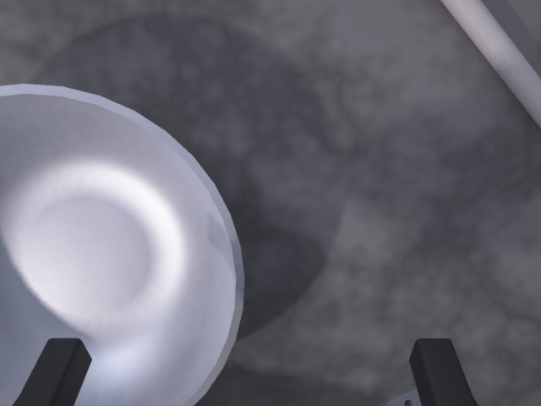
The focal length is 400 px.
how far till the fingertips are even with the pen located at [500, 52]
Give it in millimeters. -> Approx. 101 millimeters.
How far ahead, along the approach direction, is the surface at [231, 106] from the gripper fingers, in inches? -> About 3.6 inches along the axis.
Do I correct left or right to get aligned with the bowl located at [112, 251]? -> It's left for the bowl located at [112, 251].
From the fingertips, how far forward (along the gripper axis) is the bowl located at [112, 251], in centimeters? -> Looks like 5.4 centimeters.
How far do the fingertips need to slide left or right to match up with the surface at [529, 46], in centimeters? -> Roughly 11.7 centimeters right for the surface at [529, 46].
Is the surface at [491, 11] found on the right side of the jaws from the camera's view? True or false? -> True.
